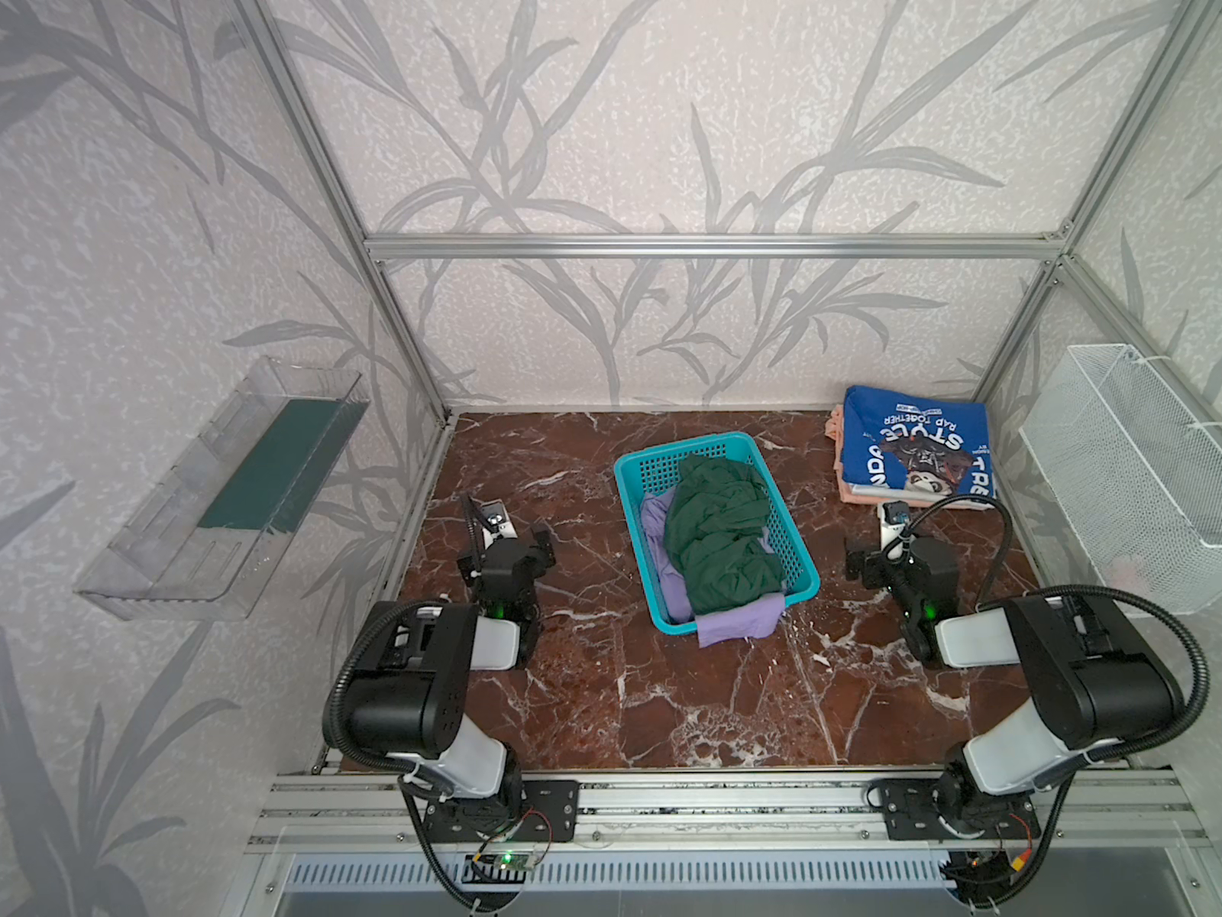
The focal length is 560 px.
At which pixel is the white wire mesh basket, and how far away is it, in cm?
(1153, 532), 79.1 cm
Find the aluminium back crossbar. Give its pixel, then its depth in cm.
(1006, 247), 96.7 cm
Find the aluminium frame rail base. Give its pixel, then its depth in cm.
(368, 813), 75.9 cm
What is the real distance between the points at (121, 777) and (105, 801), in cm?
2.1
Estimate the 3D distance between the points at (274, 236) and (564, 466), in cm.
58.6
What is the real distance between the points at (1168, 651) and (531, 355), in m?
1.180
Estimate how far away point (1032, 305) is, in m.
1.053
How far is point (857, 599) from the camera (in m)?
0.955
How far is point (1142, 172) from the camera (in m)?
0.837
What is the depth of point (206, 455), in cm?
67.4
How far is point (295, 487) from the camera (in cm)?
64.2
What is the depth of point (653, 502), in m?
1.041
